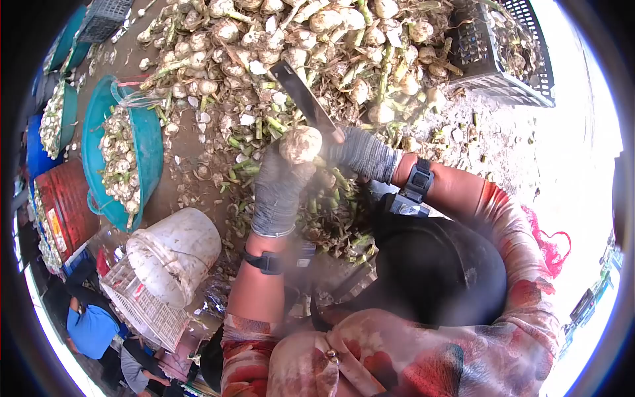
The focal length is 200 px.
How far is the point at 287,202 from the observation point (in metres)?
0.261

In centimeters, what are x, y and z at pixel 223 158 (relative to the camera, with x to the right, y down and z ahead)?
(-27.2, -12.6, 52.6)

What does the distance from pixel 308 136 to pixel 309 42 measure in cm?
20.8

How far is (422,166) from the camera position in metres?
0.266

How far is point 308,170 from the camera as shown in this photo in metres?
0.261

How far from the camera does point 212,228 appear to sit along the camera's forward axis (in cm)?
59.6

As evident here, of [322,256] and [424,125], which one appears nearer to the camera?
[424,125]

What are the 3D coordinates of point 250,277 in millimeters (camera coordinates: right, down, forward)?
(-102, 110, 274)

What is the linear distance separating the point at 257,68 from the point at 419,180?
0.378 meters

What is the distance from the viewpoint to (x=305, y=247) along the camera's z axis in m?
0.306

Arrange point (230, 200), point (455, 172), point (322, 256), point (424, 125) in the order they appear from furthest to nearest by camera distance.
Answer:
point (322, 256), point (230, 200), point (424, 125), point (455, 172)

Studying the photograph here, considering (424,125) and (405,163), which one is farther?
(424,125)

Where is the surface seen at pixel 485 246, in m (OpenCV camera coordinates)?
(0.168, 0.045, 0.151)

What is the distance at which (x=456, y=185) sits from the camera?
24.9 centimetres

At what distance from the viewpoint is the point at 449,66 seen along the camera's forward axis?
31.6cm

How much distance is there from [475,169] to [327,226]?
498 millimetres

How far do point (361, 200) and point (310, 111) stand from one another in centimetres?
30.5

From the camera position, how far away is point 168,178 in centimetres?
57.2

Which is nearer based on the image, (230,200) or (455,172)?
(455,172)

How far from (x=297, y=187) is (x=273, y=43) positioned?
27.4 cm

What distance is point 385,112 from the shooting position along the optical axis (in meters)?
0.412

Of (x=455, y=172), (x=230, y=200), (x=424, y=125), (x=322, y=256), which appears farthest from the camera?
(x=322, y=256)

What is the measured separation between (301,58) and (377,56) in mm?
147
